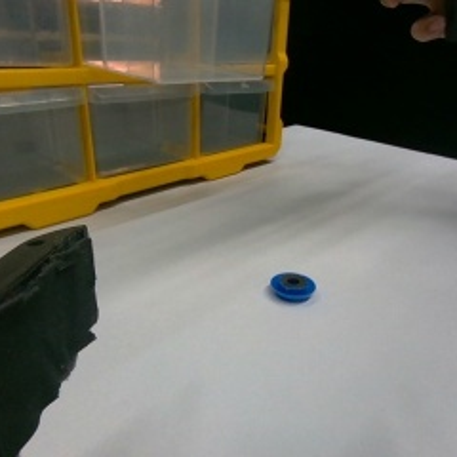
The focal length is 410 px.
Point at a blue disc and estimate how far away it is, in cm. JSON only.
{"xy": [294, 286], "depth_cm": 26.6}
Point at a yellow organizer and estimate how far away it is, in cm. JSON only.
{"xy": [75, 84], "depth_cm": 32.3}
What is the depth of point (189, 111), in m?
0.42
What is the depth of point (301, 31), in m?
0.75
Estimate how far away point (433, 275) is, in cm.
30.6
